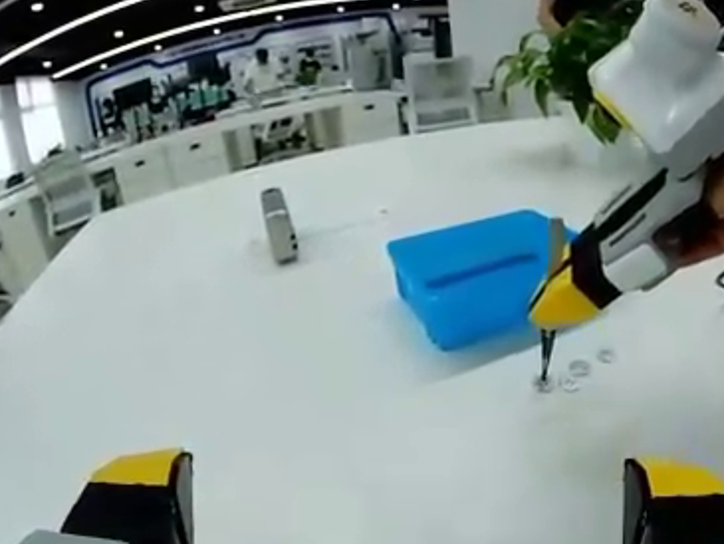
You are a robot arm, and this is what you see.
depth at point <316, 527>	20.7 cm.
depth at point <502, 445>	23.5 cm.
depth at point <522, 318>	33.1 cm.
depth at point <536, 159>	77.4 cm.
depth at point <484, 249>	42.1 cm.
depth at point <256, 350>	36.9 cm.
